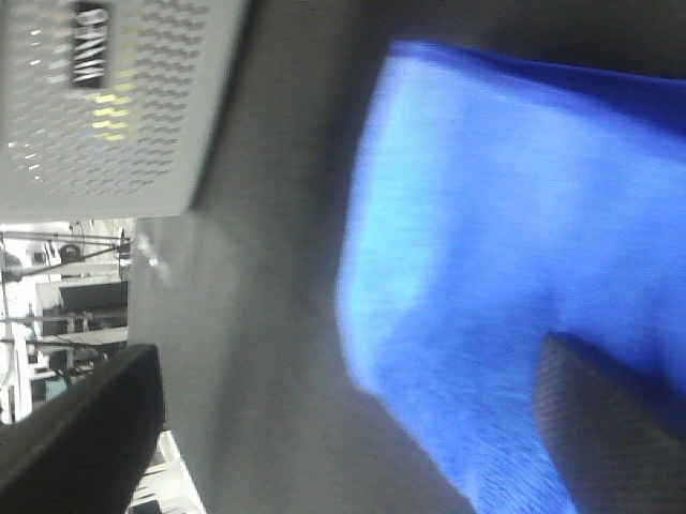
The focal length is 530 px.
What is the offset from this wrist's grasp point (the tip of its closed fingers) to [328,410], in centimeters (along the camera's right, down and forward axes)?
(-0.8, 5.6, 15.2)

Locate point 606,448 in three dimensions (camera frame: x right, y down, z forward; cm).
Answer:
(4.5, 3.6, 9.3)

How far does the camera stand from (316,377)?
0.916 feet

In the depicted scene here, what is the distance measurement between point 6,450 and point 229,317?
282mm

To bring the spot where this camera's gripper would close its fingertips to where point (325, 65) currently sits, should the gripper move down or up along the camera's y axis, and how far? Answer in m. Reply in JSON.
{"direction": "up", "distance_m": 0.111}

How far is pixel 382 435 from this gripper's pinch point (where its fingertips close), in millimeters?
131

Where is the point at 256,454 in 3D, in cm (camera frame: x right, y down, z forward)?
(-5.4, 13.6, 33.8)

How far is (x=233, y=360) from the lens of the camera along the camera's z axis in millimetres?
357

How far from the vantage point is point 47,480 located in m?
0.08

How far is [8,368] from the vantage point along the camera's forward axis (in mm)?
2103

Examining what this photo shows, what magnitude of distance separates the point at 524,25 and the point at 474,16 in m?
0.02

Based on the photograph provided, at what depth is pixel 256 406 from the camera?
1.102ft

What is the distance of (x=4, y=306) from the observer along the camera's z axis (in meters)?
2.13

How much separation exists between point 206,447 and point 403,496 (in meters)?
0.22

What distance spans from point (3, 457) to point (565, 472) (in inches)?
3.87

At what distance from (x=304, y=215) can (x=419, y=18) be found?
11.4 cm

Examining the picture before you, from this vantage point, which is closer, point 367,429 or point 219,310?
point 367,429

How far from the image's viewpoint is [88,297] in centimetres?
227.6

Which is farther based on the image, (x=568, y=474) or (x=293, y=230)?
(x=293, y=230)

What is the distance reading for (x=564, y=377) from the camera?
106 mm

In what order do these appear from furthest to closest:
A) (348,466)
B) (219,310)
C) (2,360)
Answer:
(2,360), (219,310), (348,466)

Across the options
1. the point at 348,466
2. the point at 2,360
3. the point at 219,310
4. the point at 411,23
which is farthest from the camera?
the point at 2,360

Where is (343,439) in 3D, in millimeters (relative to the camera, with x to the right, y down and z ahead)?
(0, 98, 263)

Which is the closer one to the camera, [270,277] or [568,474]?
[568,474]

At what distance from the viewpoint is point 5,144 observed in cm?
29.7

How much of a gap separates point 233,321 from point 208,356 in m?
0.05

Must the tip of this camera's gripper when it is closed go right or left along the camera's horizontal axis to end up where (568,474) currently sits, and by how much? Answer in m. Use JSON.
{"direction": "right", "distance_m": 0.044}
